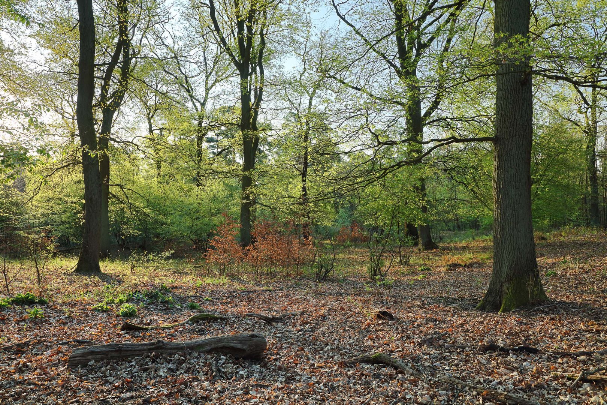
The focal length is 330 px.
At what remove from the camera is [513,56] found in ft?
15.1

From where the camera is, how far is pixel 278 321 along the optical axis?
20.1 ft

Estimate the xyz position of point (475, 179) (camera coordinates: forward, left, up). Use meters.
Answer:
(9.06, -4.67, 0.62)

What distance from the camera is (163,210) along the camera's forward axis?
730 inches

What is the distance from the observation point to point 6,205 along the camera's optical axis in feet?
52.2

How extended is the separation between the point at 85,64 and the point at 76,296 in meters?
6.76

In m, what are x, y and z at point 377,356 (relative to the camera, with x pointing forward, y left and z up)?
(4.17, -0.92, -1.92)

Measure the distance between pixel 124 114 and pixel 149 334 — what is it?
14019mm

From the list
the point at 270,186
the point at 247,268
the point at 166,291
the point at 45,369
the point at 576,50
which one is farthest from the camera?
the point at 270,186

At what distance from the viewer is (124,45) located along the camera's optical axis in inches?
478

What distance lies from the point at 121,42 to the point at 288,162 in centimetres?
864

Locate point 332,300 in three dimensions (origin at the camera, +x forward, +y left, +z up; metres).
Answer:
(7.78, -0.68, -2.28)

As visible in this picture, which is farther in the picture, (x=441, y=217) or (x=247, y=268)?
(x=441, y=217)

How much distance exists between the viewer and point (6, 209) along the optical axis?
1661cm

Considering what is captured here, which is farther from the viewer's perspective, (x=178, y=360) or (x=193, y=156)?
(x=193, y=156)

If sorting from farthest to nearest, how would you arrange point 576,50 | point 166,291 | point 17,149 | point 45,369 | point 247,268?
point 247,268 → point 166,291 → point 17,149 → point 576,50 → point 45,369

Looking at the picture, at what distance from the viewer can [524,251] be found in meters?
5.79

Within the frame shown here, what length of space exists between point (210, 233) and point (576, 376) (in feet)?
61.2

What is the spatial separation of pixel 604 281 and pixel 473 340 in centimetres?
424

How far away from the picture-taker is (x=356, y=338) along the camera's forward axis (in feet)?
16.9

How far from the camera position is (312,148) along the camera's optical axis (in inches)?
290

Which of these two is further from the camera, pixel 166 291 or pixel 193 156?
pixel 193 156

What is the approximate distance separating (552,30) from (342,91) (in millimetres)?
4511
